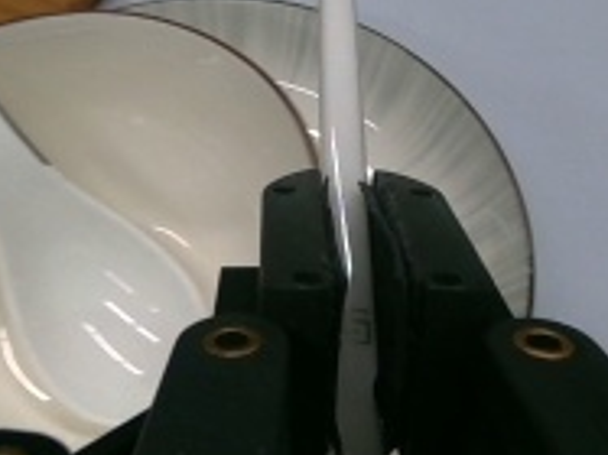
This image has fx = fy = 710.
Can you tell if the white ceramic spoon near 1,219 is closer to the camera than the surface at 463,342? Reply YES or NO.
NO.
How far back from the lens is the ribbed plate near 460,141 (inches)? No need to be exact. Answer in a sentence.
In this image, the depth of the ribbed plate near 460,141 is roughly 8 in.
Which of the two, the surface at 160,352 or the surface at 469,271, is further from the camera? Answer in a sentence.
Between the surface at 160,352 and the surface at 469,271, the more distant from the lens is the surface at 160,352.
